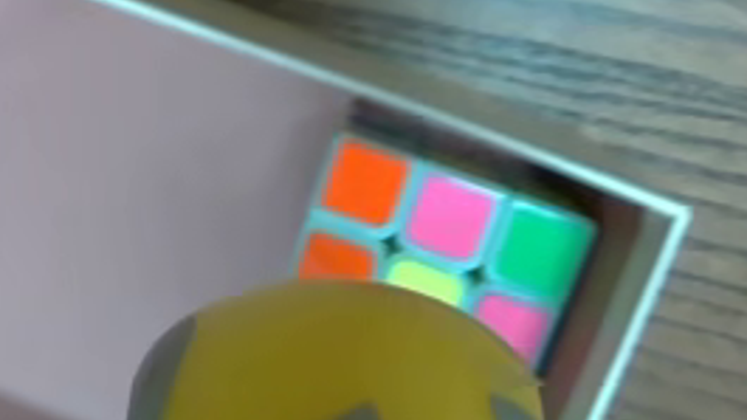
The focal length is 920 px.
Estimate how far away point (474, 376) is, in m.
0.089
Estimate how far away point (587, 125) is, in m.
0.239
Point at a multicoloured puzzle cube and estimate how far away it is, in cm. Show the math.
Position in the image: (429, 229)
Edge pixels: (316, 197), (571, 295)
Apparent span = √((571 − 316)² + (295 − 197)²) = 273 px
Real span ≈ 5.6 cm
Distance = focal length × real span ÷ apparent span = 920 × 5.6 ÷ 273 = 18.9 cm
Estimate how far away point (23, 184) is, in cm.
25.4
